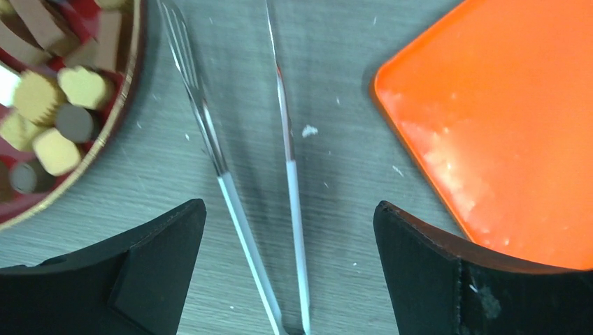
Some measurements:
Prompt: Because of the orange lid, which side of the frame is the risky lane, left or right?
Response: Right.

Prompt: If horizontal pixel positions are counted from the image's right edge, is the orange lid's value larger or smaller than the gripper's?
Response: Smaller.

